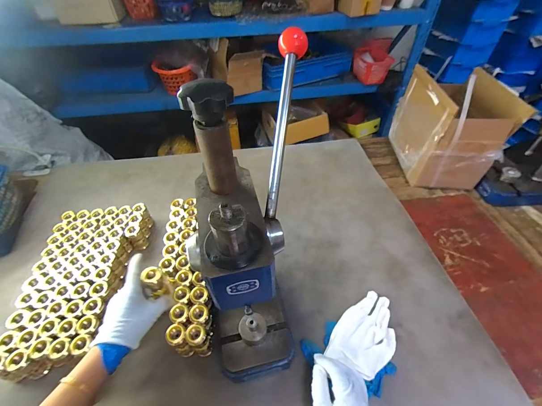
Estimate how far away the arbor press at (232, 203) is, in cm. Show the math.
Opposite edges: (280, 35), (265, 374)
True size: about 48.0 cm
Size in pixels = sqrt((280 - 265)^2 + (374 - 35)^2) = 339 px
Focal length: about 260 px
Depth = focal length * true size / size in pixels = 260 * 48.0 / 339 = 36.8 cm
